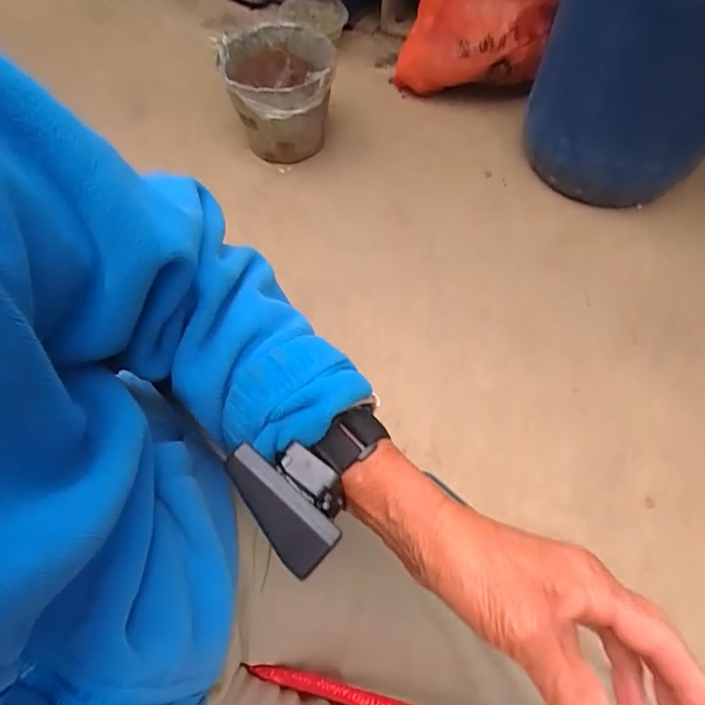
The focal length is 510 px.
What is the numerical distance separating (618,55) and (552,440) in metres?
0.610

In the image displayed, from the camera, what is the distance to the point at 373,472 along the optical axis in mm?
263

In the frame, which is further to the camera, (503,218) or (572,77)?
(503,218)

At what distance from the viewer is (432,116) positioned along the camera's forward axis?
1.226m

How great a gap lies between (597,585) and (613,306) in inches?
30.32

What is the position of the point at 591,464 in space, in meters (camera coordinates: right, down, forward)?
(0.374, 0.176, 0.793)

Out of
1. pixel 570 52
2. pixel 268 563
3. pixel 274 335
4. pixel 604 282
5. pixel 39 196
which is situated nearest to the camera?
pixel 39 196

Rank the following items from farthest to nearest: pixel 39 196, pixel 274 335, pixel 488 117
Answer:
pixel 488 117
pixel 274 335
pixel 39 196

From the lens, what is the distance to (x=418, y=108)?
4.011ft

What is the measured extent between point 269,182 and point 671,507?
3.139 ft

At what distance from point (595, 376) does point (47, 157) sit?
2.708 ft

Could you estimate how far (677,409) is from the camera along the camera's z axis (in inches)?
31.74

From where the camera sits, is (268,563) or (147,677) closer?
(147,677)

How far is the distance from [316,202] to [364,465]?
2.782 ft

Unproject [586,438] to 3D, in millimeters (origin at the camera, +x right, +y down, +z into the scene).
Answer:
(373, 136, 807)

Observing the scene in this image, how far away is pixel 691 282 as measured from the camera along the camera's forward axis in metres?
0.920

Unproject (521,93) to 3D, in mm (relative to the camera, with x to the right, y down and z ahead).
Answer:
(390, -597, 1172)

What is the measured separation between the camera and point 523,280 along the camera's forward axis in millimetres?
924

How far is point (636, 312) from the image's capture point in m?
0.882

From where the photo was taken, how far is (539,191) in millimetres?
1069

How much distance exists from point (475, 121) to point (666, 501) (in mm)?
886

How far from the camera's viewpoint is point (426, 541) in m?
0.242

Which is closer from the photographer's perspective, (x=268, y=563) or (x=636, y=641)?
(x=636, y=641)
